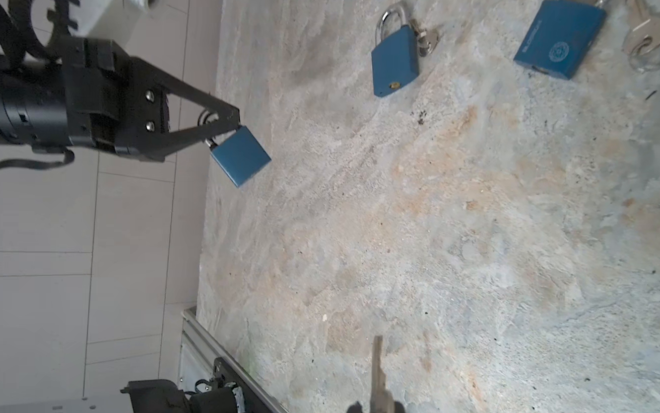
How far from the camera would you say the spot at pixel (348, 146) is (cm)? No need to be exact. Its depth is about 36 cm.
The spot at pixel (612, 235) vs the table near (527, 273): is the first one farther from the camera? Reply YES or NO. NO
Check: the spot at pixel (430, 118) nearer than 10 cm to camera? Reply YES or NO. NO
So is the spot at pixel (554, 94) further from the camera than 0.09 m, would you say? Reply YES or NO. YES
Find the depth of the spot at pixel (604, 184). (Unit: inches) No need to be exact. The depth is 7 in.
